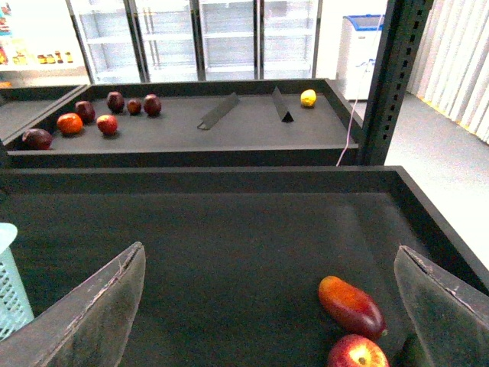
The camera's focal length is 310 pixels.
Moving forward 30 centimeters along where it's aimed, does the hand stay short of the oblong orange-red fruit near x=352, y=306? No
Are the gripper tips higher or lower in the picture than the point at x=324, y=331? The gripper tips are higher in the picture.
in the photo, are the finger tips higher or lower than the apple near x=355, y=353 In the photo, the finger tips appear higher than the apple near x=355, y=353.
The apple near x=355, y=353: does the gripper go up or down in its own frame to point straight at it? In the end effector's frame, the vertical direction toward the apple near x=355, y=353 is down.
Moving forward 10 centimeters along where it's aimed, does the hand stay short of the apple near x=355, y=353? Yes
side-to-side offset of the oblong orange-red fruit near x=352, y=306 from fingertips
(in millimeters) For the oblong orange-red fruit near x=352, y=306: 160 millimeters to the right.
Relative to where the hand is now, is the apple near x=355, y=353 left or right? Hmm, right.
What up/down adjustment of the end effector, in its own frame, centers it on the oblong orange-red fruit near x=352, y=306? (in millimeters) In the gripper frame, the vertical correction needed to align with the oblong orange-red fruit near x=352, y=306 is 329 millimeters down.
